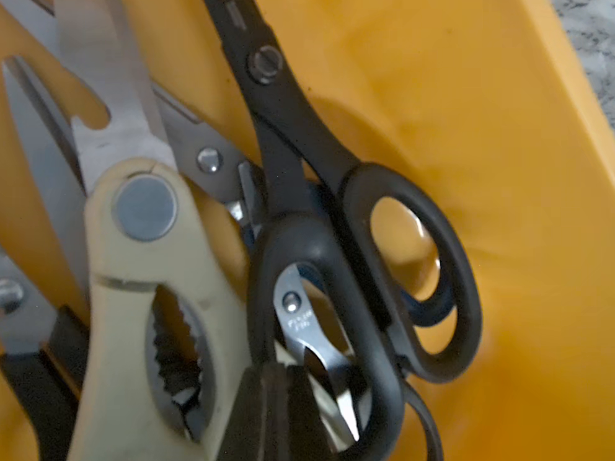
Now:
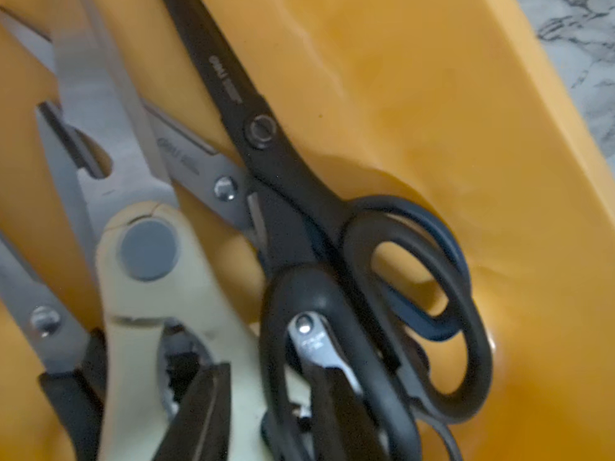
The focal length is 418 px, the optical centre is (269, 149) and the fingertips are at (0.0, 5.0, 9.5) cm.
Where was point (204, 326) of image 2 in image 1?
[198, 294]
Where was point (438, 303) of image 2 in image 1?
[424, 285]
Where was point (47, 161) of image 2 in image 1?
[14, 121]
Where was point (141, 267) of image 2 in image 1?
[136, 226]
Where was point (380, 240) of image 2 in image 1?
[382, 194]
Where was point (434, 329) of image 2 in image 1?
[422, 312]
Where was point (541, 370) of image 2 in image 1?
[525, 350]
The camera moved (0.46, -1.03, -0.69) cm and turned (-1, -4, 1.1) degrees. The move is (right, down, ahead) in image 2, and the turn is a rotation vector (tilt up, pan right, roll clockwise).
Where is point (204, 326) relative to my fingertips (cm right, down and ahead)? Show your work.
Match in image 1: (198, 294)
Lens distortion: small, but non-square pixels can throw off triangulation
Depth by eye ≈ 10.1 cm
Right of the camera ≈ -1.6 cm
Down from the camera ≈ 4.0 cm
From the fingertips = (right, down, depth) - fingertips = (-1.6, 4.0, 10.1) - (0.0, 5.0, 9.5) = (-1.6, -1.0, 0.6) cm
Would the fingertips close on that exact spot? maybe
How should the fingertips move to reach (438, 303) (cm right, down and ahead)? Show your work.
Match in image 1: (424, 285)
Lens distortion: small, but non-square pixels can throw off triangulation
Depth by eye ≈ 14.0 cm
Right of the camera ≈ 5.6 cm
Down from the camera ≈ 4.8 cm
From the fingertips = (right, down, depth) - fingertips = (5.6, 4.8, 14.0) - (0.0, 5.0, 9.5) = (5.6, -0.2, 4.5) cm
Would the fingertips close on that exact spot? no
